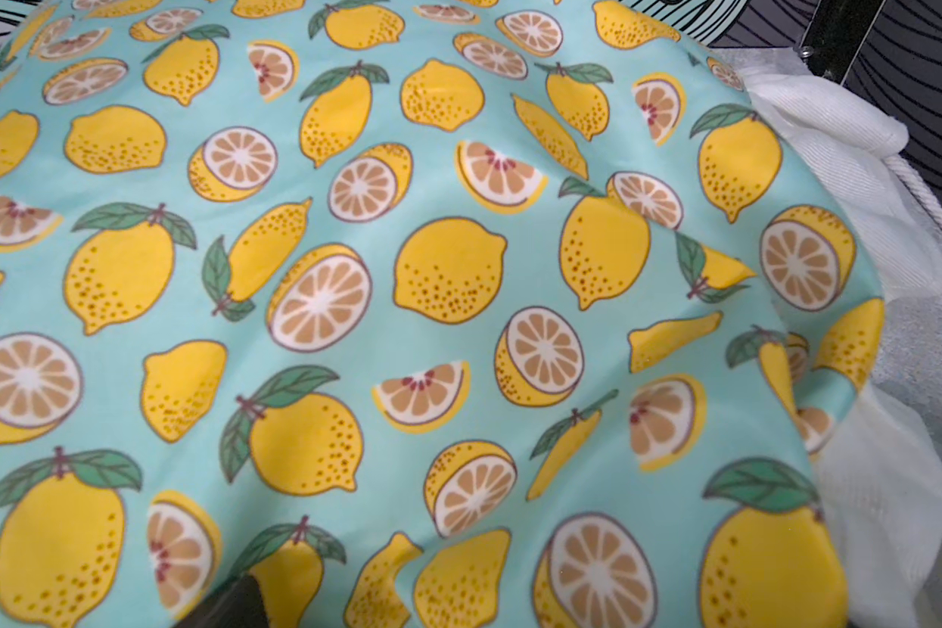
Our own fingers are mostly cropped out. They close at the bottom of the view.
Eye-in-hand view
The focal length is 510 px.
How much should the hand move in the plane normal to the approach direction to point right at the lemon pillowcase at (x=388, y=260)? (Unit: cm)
left 2.6 and up 5.1
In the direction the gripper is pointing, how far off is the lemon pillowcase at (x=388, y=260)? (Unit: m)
0.036
